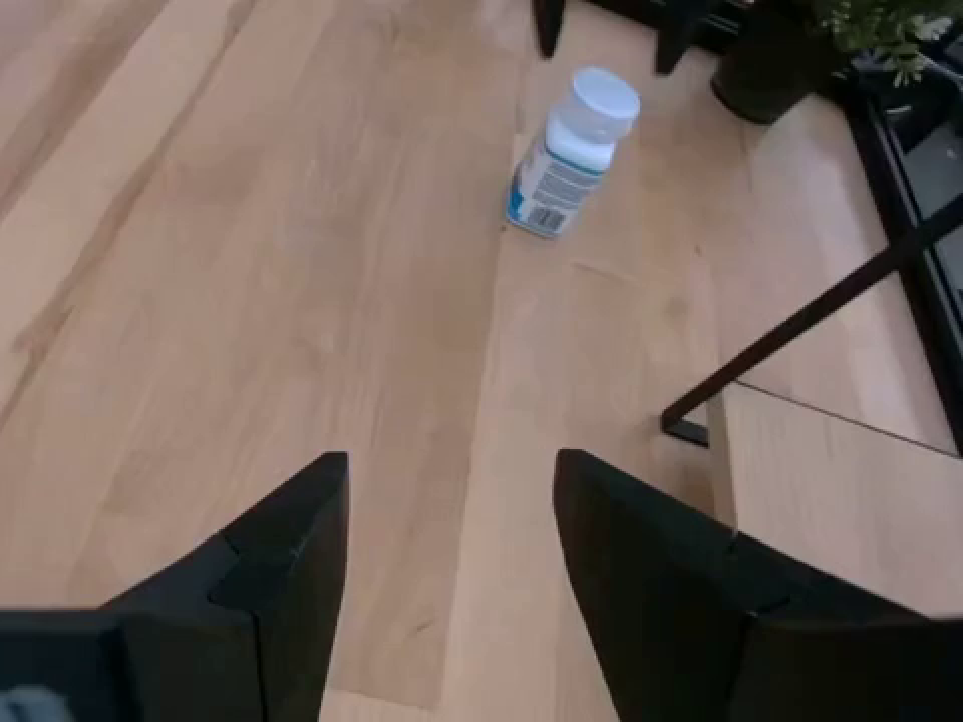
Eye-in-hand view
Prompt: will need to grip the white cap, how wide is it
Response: 3.4 cm

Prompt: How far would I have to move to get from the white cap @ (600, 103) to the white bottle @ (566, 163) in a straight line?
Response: 3.2 cm

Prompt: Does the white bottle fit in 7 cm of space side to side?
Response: yes

